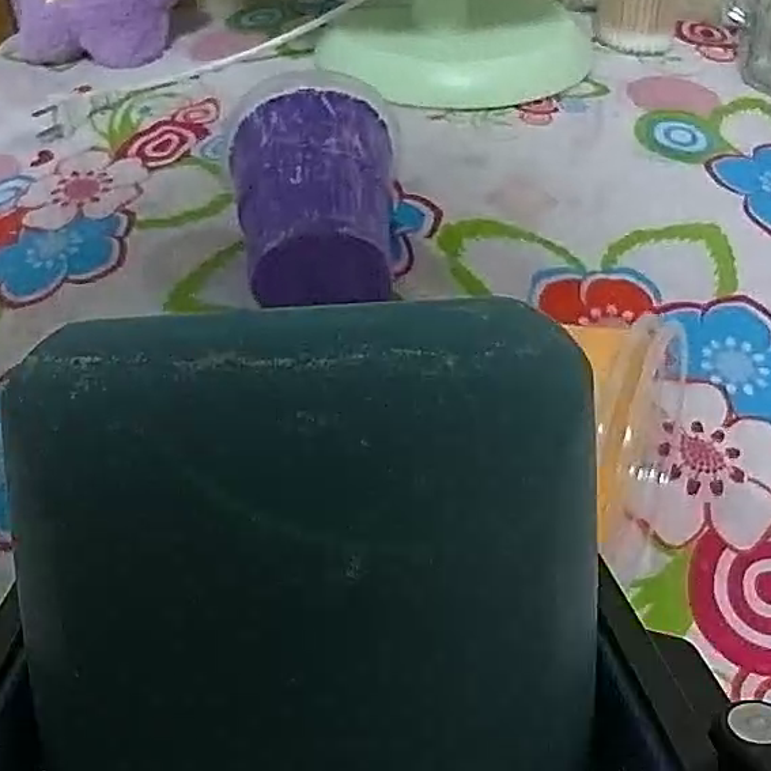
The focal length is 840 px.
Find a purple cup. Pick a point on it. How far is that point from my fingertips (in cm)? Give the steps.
Where the fingertips would meet: at (325, 572), depth ≈ 12.9 cm
Purple cup: at (313, 138), depth ≈ 31.5 cm
Ahead = object depth - fingertip depth = 31.5 - 12.9 = 18.6 cm
Right of the fingertips ≈ -0.3 cm
Down from the fingertips ≈ -11.5 cm
Total distance = √(ahead² + right² + down²) = √(18.6² + (-0.3)² + (-11.5)²) = 21.9 cm
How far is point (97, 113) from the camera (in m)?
0.500
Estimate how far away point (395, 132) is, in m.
0.430
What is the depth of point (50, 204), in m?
0.423
